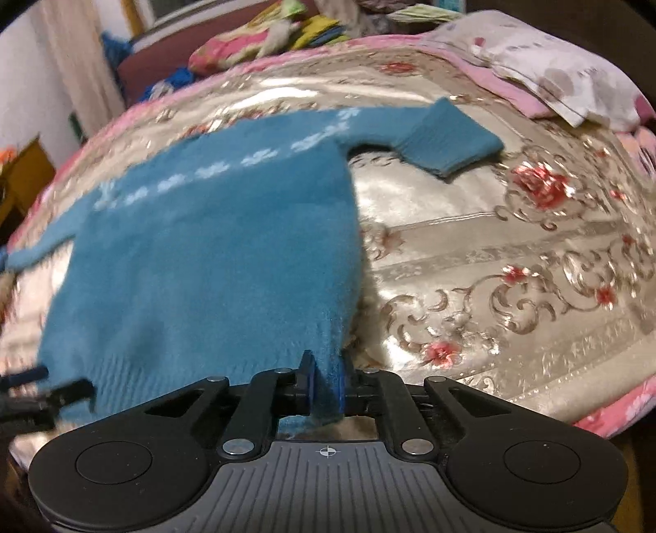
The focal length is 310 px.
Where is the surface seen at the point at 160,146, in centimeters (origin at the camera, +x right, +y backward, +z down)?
(-38.3, -56.6, -30.8)

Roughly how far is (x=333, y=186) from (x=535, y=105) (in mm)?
438

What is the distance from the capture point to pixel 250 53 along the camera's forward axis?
4.271 feet

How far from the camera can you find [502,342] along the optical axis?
199mm

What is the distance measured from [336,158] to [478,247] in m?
0.183

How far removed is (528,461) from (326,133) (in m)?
0.410

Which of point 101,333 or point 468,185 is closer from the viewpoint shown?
point 101,333

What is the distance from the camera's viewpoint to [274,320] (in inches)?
9.04

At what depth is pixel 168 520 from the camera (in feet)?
0.108

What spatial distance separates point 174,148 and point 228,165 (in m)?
0.202

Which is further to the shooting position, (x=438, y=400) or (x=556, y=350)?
(x=556, y=350)

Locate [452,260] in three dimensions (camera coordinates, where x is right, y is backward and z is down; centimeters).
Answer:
(10.8, -25.3, -1.9)

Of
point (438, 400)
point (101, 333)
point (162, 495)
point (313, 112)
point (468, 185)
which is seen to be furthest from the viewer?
point (313, 112)

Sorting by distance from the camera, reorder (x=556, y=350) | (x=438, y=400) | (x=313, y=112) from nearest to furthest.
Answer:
(x=438, y=400), (x=556, y=350), (x=313, y=112)

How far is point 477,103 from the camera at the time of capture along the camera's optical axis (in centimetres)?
46.1

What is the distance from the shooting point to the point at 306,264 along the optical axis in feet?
0.834

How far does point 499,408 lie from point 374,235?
0.751ft

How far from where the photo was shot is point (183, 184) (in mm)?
383

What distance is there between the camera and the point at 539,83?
0.368 m

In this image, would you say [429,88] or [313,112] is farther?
[429,88]

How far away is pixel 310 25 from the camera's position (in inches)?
54.05

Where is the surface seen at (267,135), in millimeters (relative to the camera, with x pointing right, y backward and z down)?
(-97, -432, -231)

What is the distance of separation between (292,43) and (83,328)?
179.6cm
